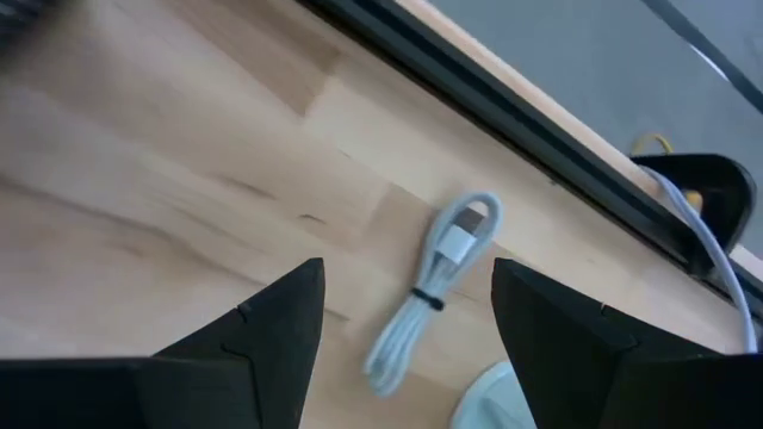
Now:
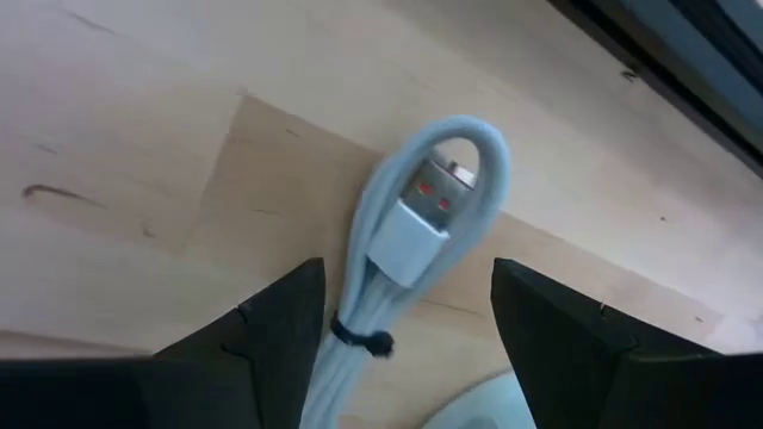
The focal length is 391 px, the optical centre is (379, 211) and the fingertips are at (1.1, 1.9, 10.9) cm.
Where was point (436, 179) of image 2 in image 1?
[466, 218]
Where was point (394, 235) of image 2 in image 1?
[451, 238]
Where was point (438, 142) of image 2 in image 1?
[467, 201]
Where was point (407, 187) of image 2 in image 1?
[456, 219]
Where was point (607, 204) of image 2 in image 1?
[554, 247]
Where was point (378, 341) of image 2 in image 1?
[437, 301]
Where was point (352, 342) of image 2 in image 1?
[424, 299]
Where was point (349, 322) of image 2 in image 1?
[424, 286]
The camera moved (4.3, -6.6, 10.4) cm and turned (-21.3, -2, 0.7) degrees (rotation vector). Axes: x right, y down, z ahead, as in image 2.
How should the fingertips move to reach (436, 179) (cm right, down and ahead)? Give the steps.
Match in image 1: (466, 218)
Lens distortion: small
Corrected for the turn = (466, 218) rotated by (21.3, 2, -0.7) degrees = (486, 65)
Disparity in y = 65 − 179 = -114 px
Pixels from centre = 65 − 211 = -146 px
Depth = (focal length × move down − pixels from centre × move ahead) / disparity = (391 × (-6.6) − (-146) × 10.4) / (-114) = (-2580.6 − (-1518.4)) / (-114) = -1062.2 / (-114) = 9.3 cm
Right of the camera = (x − centre x) × depth / focal length = (436 − 379) × 9.3 / 391 = 1.4 cm
Down from the camera = (y − centre y) × depth / focal length = (179 − 211) × 9.3 / 391 = -0.8 cm
From the fingertips = (right, down, depth) − fingertips = (1.4, -0.8, 9.3) − (1.1, 1.9, 10.9) = (0.3, -2.7, -1.6) cm
Between the fingers? no
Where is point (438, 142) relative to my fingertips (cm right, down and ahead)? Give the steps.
Match in image 1: (467, 201)
Lens distortion: small
Corrected for the turn = (467, 201) rotated by (21.3, 2, -0.7) degrees = (489, 45)
Disparity in y = 45 − 142 = -97 px
Pixels from centre = 45 − 211 = -166 px
Depth = (focal length × move down − pixels from centre × move ahead) / disparity = (391 × (-6.6) − (-166) × 10.4) / (-97) = (-2580.6 − (-1726.4)) / (-97) = -854.2 / (-97) = 8.8 cm
Right of the camera = (x − centre x) × depth / focal length = (438 − 379) × 8.8 / 391 = 1.3 cm
Down from the camera = (y − centre y) × depth / focal length = (142 − 211) × 8.8 / 391 = -1.6 cm
From the fingertips = (right, down, depth) − fingertips = (1.3, -1.6, 8.8) − (1.1, 1.9, 10.9) = (0.2, -3.5, -2.1) cm
Between the fingers? no
